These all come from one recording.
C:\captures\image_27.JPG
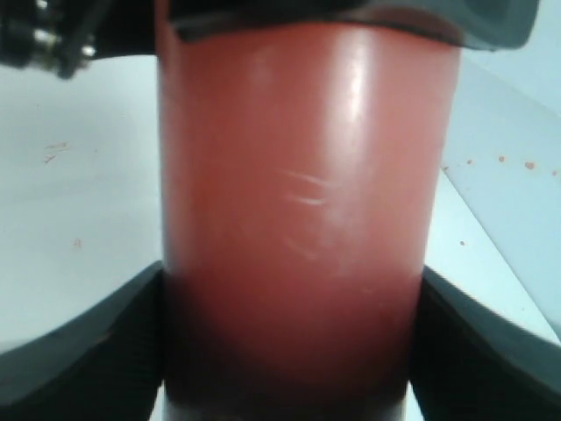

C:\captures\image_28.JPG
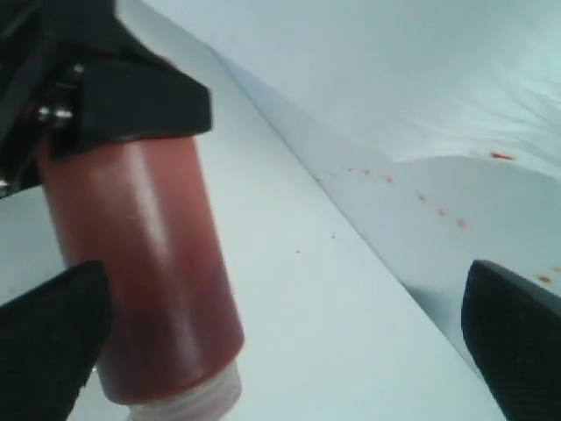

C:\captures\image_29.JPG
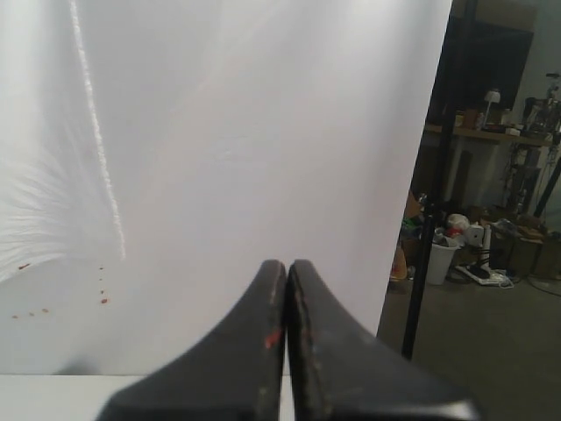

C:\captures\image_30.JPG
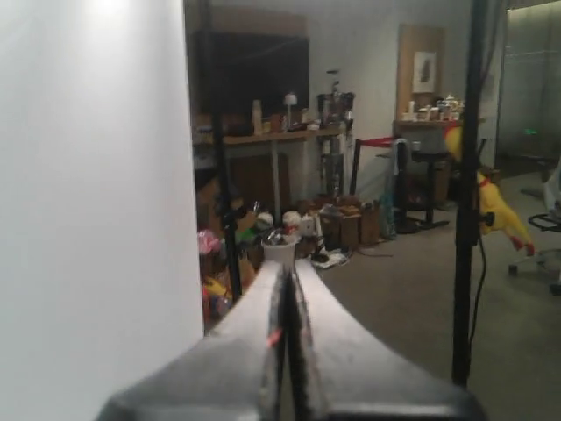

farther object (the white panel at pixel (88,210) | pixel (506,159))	pixel (506,159)
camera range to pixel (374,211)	3.896 m
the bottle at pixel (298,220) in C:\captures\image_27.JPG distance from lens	0.078 m
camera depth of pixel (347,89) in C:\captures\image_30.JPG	4.215 m
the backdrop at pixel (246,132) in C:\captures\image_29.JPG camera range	0.609 m
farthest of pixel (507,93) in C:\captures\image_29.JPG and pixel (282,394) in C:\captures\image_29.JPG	pixel (507,93) in C:\captures\image_29.JPG
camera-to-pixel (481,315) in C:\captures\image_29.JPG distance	2.745 m
